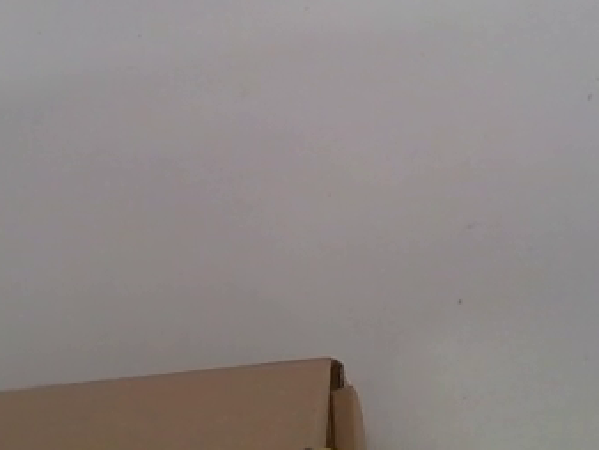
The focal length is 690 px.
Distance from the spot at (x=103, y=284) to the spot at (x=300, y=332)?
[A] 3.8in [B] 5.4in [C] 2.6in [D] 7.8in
C
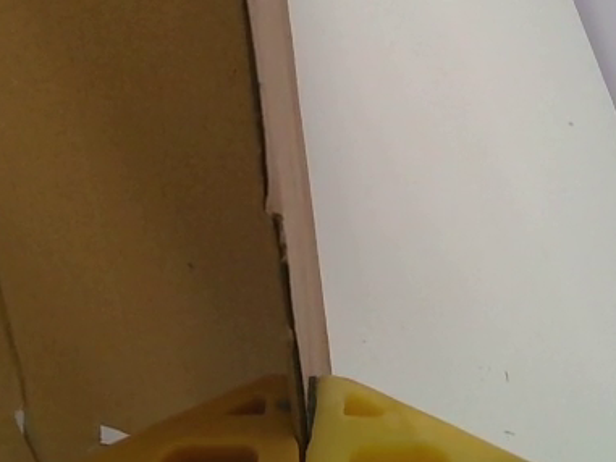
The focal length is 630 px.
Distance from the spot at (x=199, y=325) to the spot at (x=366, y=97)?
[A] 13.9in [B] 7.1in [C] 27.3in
B
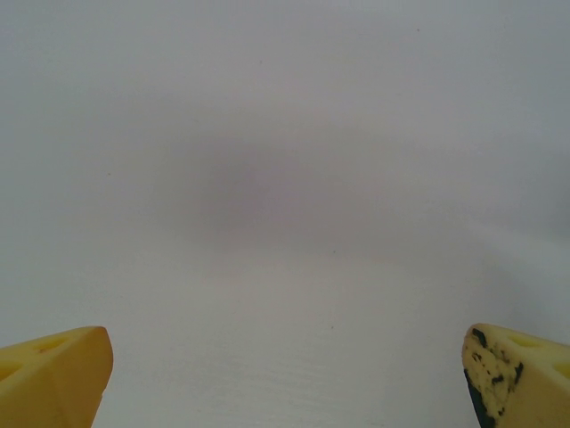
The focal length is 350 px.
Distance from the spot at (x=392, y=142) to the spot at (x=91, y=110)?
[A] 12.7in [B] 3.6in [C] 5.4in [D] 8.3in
D
